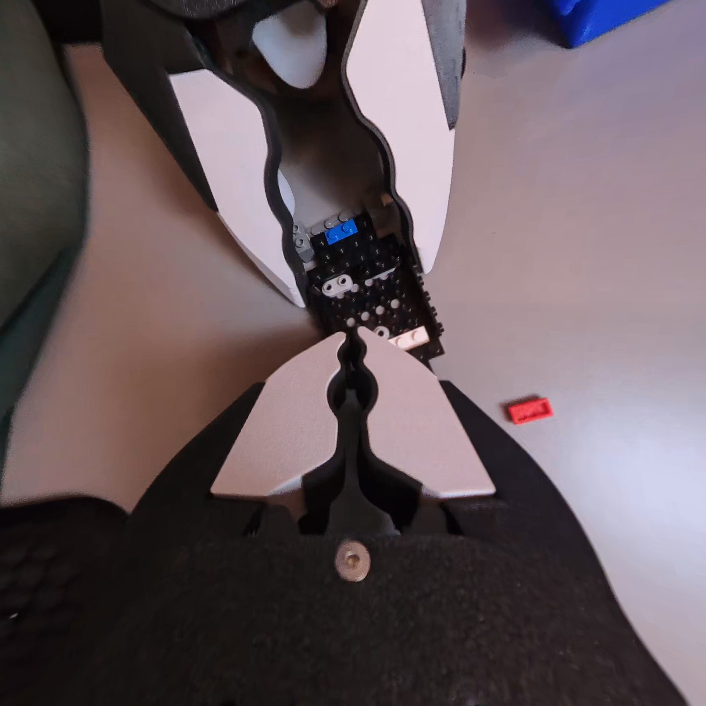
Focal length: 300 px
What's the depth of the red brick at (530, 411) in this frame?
Around 5.1in
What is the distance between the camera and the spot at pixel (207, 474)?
Around 2.7in
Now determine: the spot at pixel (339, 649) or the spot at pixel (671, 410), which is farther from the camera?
The spot at pixel (671, 410)
